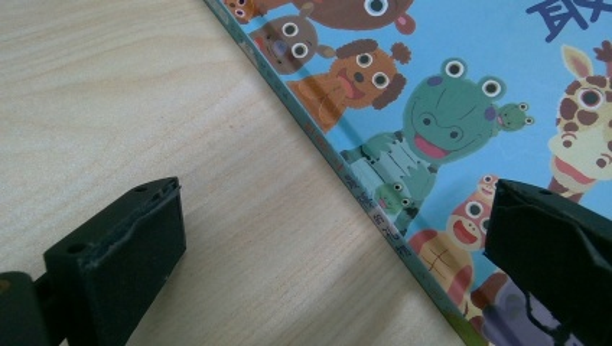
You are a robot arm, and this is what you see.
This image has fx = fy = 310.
The distance from the book seen at column 446, row 108 to the spot at column 178, row 68 is 0.10 metres.
The camera sees the spot at column 433, row 30 at a depth of 0.12 metres.
Between the spot at column 13, row 180 and the spot at column 178, row 68, the one closer to the camera is the spot at column 13, row 180.
From the camera's viewpoint, the farther of the book seen at column 446, row 108 and the spot at column 582, row 257 is the book seen at column 446, row 108.
From the spot at column 582, row 257 to the spot at column 13, row 180 it is 0.15 metres.
The distance from the camera to the spot at column 394, row 62 is 0.11 metres.
The spot at column 591, row 149 and the spot at column 433, row 30 sit about 0.07 metres from each other.
The range from the camera to the spot at column 591, row 149 is 0.11 metres.
